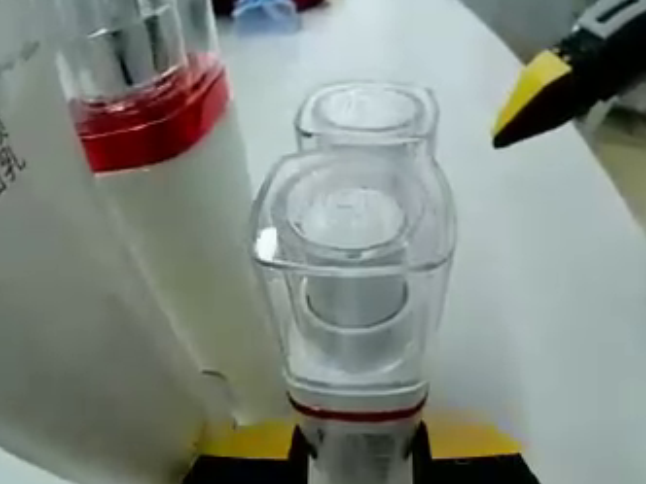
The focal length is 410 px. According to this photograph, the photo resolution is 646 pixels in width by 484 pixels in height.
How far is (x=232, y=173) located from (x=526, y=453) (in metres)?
0.147

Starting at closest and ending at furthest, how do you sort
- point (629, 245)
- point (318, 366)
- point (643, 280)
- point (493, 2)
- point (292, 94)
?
1. point (318, 366)
2. point (643, 280)
3. point (629, 245)
4. point (292, 94)
5. point (493, 2)

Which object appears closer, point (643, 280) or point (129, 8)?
point (129, 8)

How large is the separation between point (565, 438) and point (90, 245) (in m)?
0.175

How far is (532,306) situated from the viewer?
18.5 cm

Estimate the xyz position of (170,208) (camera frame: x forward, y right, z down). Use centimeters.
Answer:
(8.2, -3.2, -0.7)

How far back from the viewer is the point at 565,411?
14.2 centimetres

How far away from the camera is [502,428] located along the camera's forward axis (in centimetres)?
14.2

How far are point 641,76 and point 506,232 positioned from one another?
4.73 inches

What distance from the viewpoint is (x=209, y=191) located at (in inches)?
3.41

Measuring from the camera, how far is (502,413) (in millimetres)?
147

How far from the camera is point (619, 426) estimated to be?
0.428 ft

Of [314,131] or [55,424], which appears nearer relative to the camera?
[55,424]

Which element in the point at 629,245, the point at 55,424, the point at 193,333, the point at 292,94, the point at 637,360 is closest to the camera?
the point at 55,424

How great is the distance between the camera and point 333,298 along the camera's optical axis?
0.198 ft

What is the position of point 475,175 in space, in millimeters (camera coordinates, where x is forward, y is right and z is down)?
(270, 106, -46)

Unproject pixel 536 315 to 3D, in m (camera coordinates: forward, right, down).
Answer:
(0.181, 0.104, 0.037)

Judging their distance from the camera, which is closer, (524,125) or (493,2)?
(524,125)

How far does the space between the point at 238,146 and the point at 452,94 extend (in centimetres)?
33.9

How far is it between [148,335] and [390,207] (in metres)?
0.054

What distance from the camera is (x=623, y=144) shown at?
1.713m

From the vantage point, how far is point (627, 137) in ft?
5.813

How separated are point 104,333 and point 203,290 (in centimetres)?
3.9
